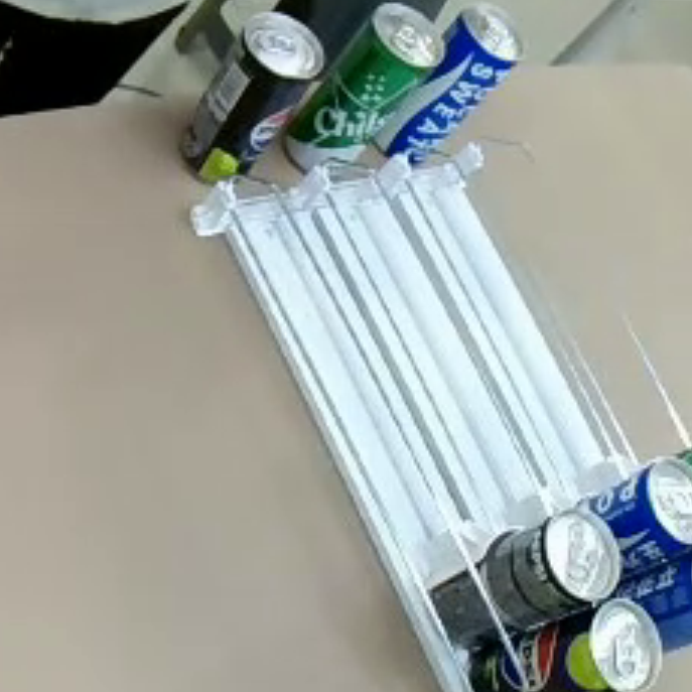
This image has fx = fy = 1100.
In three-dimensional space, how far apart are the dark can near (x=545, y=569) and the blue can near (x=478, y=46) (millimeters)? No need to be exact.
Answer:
roughly 364 mm
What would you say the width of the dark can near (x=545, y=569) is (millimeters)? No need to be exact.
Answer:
roughly 53 mm
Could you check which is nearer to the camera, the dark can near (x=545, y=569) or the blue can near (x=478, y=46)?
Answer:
the dark can
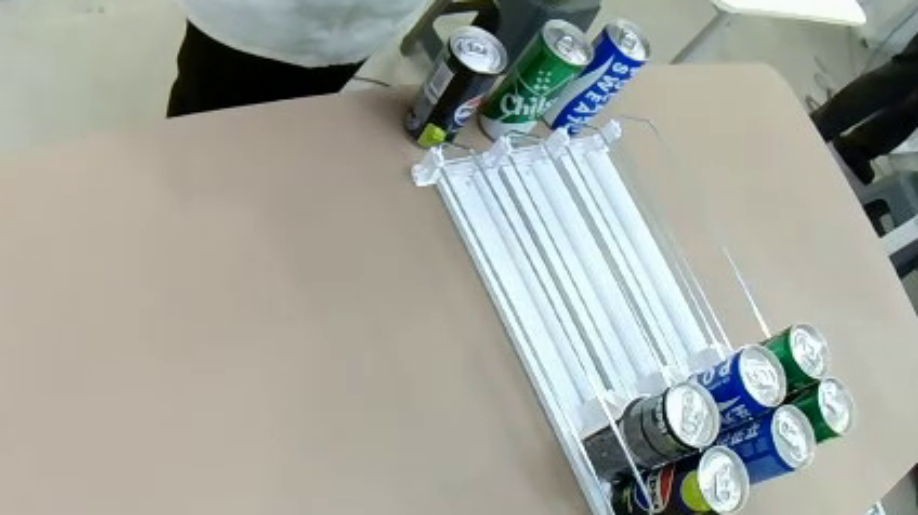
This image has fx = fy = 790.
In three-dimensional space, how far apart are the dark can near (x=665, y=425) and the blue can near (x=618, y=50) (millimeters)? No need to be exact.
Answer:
roughly 364 mm
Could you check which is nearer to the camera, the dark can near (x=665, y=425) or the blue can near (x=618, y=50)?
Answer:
the dark can
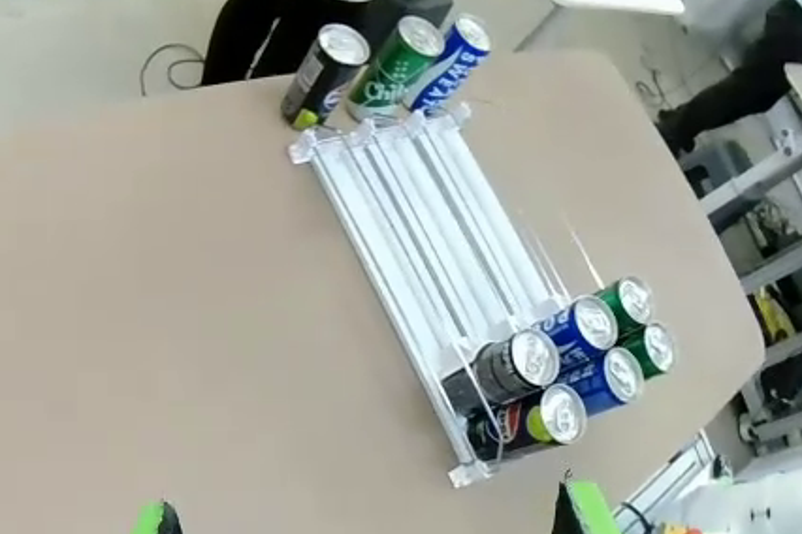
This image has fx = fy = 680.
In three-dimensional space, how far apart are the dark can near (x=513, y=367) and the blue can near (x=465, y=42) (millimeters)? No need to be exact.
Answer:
roughly 364 mm
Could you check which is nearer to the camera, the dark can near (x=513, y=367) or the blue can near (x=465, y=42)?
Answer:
the dark can
